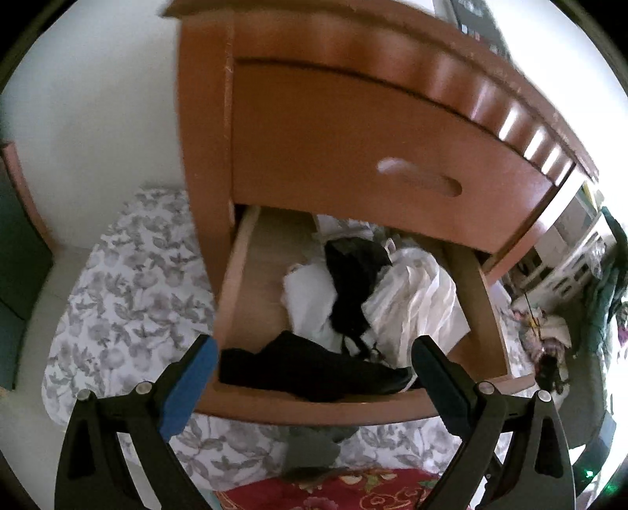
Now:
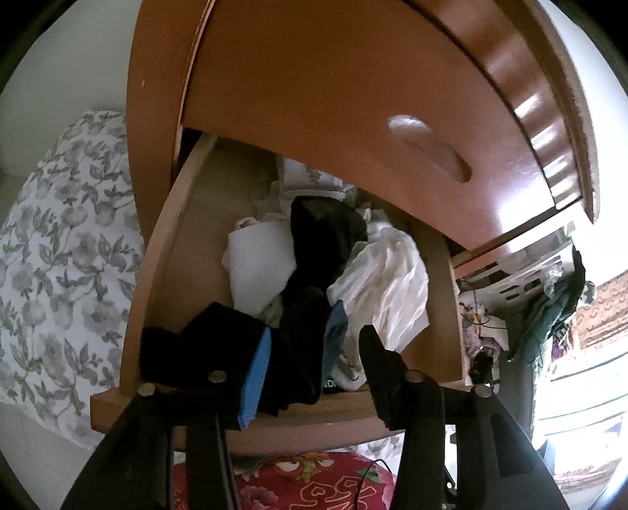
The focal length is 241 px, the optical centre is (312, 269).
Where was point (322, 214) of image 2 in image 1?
[348, 250]
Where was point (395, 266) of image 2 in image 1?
[418, 280]
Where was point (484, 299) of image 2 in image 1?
[539, 301]
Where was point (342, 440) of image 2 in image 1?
[377, 419]
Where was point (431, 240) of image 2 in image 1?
[461, 256]
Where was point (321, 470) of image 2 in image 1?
[383, 483]
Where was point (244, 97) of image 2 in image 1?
[271, 176]
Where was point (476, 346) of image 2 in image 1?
[537, 349]
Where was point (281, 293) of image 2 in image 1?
[329, 317]
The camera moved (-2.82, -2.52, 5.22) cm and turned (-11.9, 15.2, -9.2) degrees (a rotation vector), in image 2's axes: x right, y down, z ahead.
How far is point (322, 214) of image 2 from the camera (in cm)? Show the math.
In image 1: (348, 250)
Lens distortion: small
Without the rotation = (348, 250) rotated by (11.9, -15.2, 9.2) degrees = (291, 199)
Parallax in x = 291 - 322 = -31 px
Pixels from centre = 291 - 312 = -21 px
Depth = (focal length * move right - pixels from centre * move ahead) / parallax = (241 * (-2.82) - (-21) * 5.22) / (-31) = (-679.62 - (-109.62)) / (-31) = -570 / (-31) = 18.4 cm
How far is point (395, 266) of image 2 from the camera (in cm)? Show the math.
In image 1: (418, 280)
Lens distortion: too large to triangulate
Depth by eye ≈ 21.4 cm
